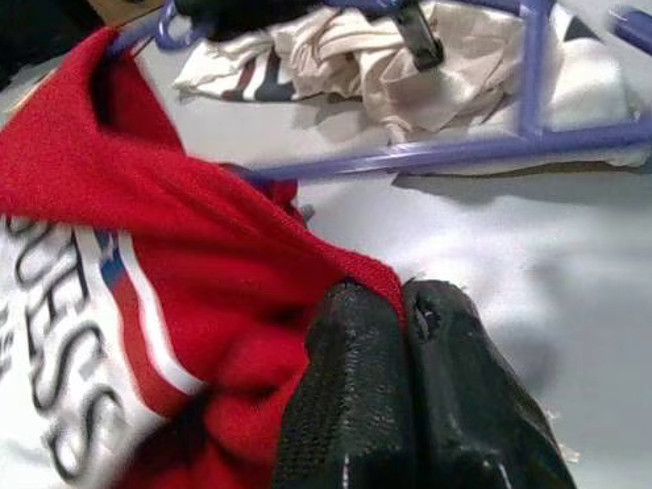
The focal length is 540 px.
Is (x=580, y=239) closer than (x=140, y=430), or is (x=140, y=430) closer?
(x=140, y=430)

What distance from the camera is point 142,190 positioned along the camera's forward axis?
158 millimetres

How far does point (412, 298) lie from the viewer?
0.273 feet

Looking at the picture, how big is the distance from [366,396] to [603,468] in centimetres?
13.4

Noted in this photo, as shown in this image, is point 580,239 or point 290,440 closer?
point 290,440

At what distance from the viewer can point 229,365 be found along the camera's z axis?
0.145 m

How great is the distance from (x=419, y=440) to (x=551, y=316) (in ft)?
0.509

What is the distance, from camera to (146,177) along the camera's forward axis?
0.520ft

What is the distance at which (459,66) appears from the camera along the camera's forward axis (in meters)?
0.280

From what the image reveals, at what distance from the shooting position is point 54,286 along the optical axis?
0.188m

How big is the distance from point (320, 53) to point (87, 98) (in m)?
0.199

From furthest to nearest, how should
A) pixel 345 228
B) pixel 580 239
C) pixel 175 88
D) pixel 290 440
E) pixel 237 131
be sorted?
pixel 175 88 > pixel 237 131 > pixel 345 228 > pixel 580 239 > pixel 290 440

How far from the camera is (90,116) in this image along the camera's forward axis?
18.8cm

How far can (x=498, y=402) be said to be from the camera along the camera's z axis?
62 mm

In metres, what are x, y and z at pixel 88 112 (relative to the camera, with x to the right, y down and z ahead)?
(-0.082, -0.046, 0.190)

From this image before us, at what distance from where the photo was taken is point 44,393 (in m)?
0.172

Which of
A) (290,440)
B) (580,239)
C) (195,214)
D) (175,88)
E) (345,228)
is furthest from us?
(175,88)

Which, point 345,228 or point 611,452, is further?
point 345,228

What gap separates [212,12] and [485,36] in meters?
0.145

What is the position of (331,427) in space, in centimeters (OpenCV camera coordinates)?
(0.1, 2.0, 5.9)

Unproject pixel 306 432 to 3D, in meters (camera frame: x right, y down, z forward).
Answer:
(-0.002, 0.022, 0.061)

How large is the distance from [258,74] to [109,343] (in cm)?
34.9
